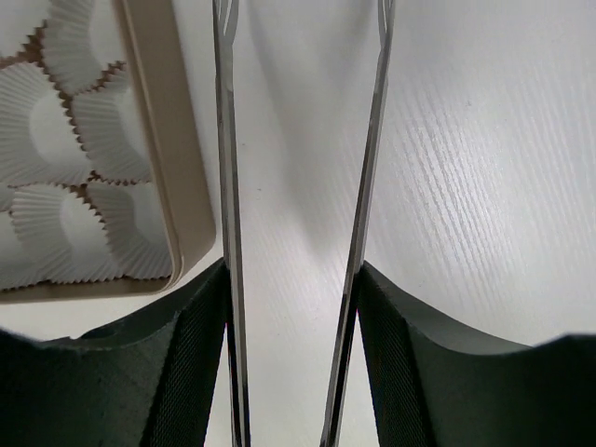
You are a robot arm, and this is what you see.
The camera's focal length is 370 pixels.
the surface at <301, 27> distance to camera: 20.6 cm
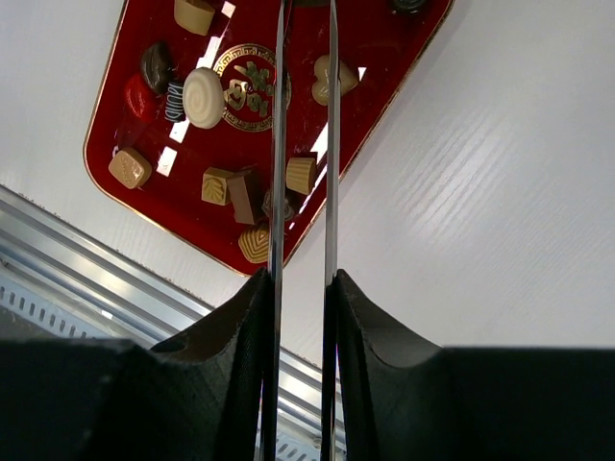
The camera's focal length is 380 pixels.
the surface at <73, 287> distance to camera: 34.6 cm
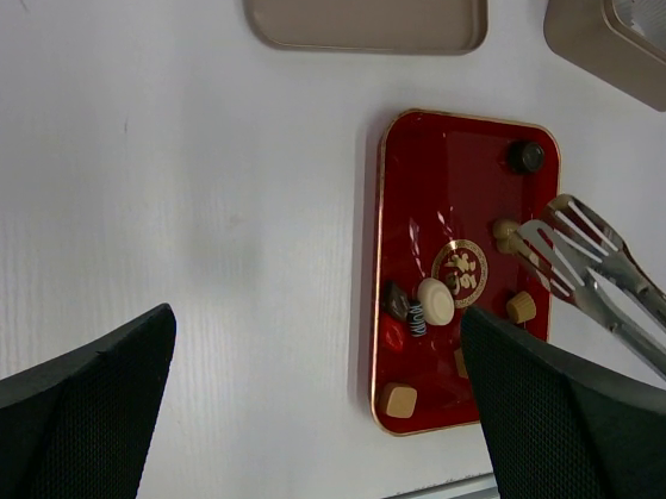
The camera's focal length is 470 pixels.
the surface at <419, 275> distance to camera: 36.0 cm
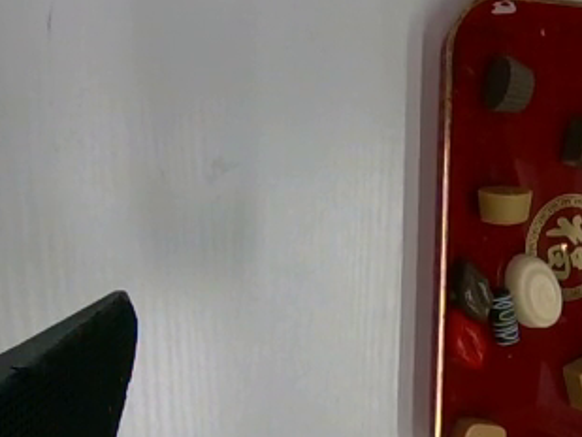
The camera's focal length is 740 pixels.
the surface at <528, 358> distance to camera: 36.2 cm
